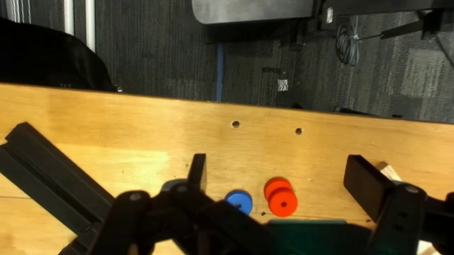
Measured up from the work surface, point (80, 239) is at 0.019 meters.
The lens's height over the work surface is 0.313 meters.
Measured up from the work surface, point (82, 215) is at 0.017 meters.
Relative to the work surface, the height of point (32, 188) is 0.015 meters.
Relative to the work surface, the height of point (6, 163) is 0.015 meters.
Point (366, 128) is 0.000 meters above the work surface.
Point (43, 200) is 0.015 meters above the work surface.
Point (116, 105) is 0.000 meters above the work surface.
